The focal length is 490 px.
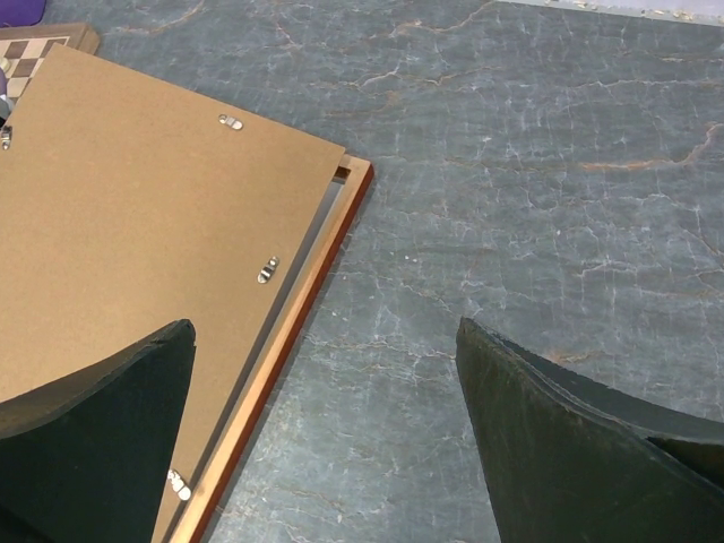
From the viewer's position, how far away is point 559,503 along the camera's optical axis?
0.282 feet

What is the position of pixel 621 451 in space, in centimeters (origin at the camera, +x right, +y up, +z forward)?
(3.5, -2.4, 6.8)

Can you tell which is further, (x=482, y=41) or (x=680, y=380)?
(x=482, y=41)

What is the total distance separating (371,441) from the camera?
368 mm

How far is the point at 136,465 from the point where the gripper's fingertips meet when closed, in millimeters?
64

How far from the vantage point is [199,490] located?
35.8cm

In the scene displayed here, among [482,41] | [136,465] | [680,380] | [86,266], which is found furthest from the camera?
[482,41]

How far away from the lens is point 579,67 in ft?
1.490

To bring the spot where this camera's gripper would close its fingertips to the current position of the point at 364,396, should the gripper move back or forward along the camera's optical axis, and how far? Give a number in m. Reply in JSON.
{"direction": "forward", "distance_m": 0.233}

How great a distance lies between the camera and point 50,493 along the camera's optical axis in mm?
70

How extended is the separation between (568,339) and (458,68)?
275mm

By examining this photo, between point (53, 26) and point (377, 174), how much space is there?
484 mm

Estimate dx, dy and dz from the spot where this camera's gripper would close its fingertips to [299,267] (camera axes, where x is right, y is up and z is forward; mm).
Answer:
(-41, 21, 258)

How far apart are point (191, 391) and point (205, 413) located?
19mm

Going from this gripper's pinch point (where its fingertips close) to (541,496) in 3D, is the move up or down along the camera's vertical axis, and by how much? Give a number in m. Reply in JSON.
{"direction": "down", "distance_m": 0.024}

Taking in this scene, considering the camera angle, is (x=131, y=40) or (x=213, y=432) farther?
(x=131, y=40)

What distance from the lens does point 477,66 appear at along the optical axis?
47.5 centimetres

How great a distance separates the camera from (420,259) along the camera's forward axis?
415mm

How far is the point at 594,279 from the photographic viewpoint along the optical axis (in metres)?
0.383

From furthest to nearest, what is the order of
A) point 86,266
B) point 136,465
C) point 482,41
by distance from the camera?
1. point 482,41
2. point 86,266
3. point 136,465

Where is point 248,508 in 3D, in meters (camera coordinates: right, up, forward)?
(-0.087, -0.181, 0.365)

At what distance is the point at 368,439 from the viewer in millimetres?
370

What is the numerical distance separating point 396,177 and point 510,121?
113 mm

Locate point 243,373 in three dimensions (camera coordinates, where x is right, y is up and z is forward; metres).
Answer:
(-0.092, -0.079, 0.372)

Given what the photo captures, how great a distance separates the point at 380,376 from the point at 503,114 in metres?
0.259

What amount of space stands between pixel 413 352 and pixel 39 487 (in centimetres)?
33.3

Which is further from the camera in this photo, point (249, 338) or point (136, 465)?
point (249, 338)
